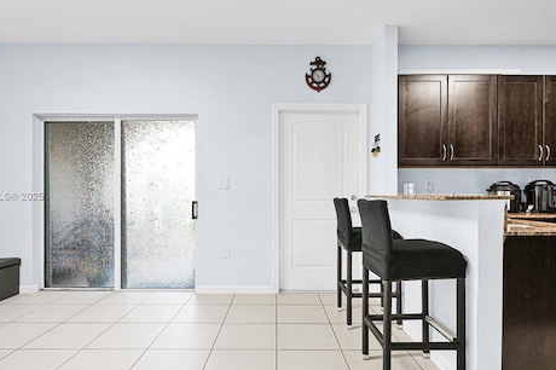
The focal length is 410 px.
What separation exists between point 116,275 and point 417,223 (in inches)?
127

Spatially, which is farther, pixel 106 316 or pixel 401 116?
pixel 401 116

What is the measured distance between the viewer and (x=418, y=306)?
9.95 feet

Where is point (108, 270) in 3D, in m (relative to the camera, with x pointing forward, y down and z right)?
(4.53, 0.95, -1.88)

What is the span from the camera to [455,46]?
14.9 feet

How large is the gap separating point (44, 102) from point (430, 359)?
4436 mm

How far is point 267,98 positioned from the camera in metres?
4.48

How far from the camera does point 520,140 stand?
4.27 meters

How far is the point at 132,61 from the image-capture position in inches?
176

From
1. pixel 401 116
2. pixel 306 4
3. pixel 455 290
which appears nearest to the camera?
pixel 455 290

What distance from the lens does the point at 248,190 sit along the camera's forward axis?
4451mm

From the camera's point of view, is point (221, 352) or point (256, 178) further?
point (256, 178)

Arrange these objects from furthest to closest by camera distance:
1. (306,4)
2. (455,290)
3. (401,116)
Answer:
(401,116) → (306,4) → (455,290)

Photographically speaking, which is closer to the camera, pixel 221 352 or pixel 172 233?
pixel 221 352

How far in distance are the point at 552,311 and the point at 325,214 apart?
8.53ft

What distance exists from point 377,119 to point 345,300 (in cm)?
189

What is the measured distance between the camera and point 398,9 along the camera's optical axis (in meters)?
3.65

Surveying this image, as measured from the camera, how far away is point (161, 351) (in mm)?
2792

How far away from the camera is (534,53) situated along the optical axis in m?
4.53

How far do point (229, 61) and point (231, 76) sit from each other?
17 cm

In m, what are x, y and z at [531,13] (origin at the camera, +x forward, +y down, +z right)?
(3.73, -1.52, 2.25)

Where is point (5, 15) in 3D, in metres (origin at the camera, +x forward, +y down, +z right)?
(3.76, -1.53, -2.46)

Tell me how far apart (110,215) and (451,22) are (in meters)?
3.98
